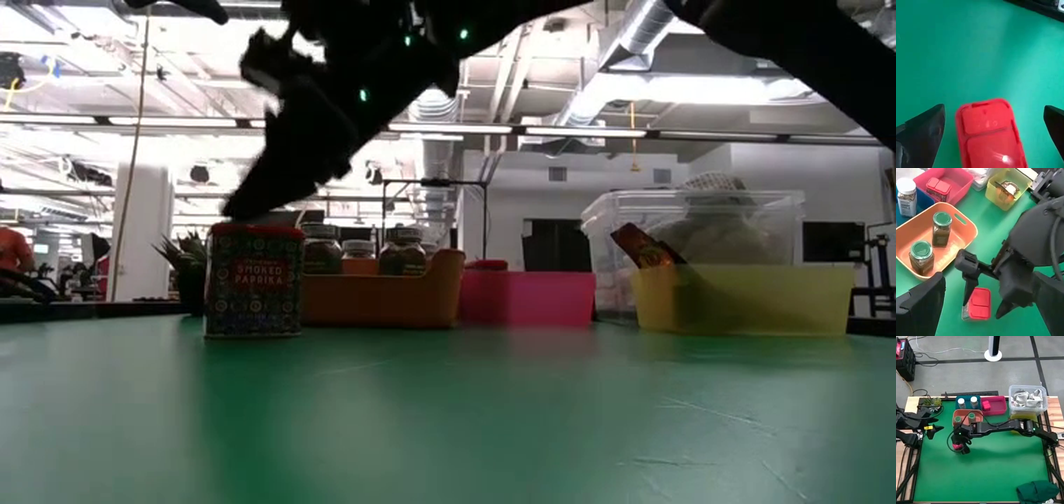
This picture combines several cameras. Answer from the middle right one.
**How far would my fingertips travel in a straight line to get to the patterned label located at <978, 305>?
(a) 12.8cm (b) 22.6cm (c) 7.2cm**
b

